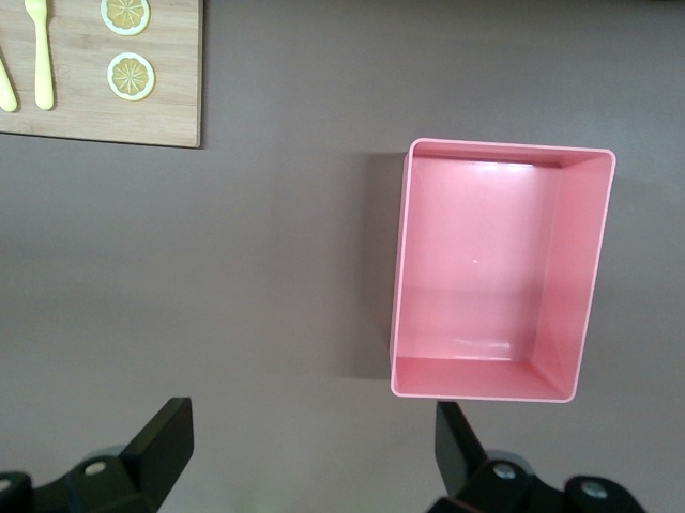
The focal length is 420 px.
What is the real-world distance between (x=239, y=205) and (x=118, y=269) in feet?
0.663

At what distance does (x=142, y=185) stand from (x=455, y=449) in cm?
57.4

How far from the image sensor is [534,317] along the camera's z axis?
61.7 centimetres

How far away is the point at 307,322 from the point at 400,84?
358 millimetres

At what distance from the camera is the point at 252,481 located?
66.6 centimetres

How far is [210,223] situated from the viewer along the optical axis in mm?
586

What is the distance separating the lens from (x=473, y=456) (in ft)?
0.373

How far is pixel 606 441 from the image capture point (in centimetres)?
65.8

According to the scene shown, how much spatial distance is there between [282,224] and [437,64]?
302mm

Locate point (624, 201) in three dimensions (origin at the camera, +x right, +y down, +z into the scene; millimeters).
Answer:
(399, -82, 587)

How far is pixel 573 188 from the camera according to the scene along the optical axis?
1.823 feet

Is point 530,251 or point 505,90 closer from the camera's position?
point 505,90

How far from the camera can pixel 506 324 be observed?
61.9cm

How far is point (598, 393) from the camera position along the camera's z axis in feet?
2.108

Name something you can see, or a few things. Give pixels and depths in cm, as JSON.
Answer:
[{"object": "bin", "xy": [398, 267], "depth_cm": 54.8}]

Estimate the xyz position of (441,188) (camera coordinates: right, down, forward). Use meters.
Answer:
(0.135, -0.098, 0.579)

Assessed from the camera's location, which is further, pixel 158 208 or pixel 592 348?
pixel 592 348
